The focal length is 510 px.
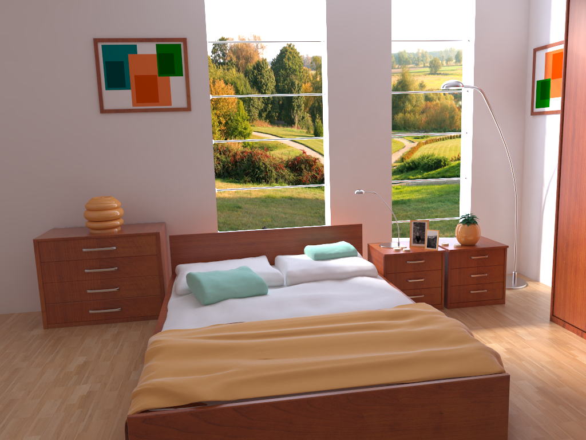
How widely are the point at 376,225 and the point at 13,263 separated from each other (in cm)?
277

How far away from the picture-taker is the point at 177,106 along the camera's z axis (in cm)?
373

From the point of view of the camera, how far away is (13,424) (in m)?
2.28

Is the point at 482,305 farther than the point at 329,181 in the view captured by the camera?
No

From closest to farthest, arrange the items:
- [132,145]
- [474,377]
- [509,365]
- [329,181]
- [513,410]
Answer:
[474,377] → [513,410] → [509,365] → [132,145] → [329,181]

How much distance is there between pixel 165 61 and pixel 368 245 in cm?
199

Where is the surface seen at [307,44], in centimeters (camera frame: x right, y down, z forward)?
(17, -202, 583)

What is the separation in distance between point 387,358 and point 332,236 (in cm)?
182

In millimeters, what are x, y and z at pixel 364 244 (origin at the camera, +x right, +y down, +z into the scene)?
(584, 198, 4126)

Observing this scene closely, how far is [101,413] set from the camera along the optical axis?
2.34 metres

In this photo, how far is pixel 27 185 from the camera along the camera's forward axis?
144 inches

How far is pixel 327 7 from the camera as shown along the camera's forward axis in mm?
3790

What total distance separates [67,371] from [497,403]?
7.19 feet

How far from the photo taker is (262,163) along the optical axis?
19.6 ft

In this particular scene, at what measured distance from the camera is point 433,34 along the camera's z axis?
576 centimetres

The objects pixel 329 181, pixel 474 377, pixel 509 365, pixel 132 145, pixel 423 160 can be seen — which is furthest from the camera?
pixel 423 160

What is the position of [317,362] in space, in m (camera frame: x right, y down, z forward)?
(0.10, 0.57, 2.03)

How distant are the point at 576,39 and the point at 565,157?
673mm

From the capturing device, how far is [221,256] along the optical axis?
3.70 meters

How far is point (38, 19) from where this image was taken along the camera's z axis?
11.5ft

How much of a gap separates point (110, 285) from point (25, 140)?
122 cm

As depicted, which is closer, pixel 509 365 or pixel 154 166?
pixel 509 365
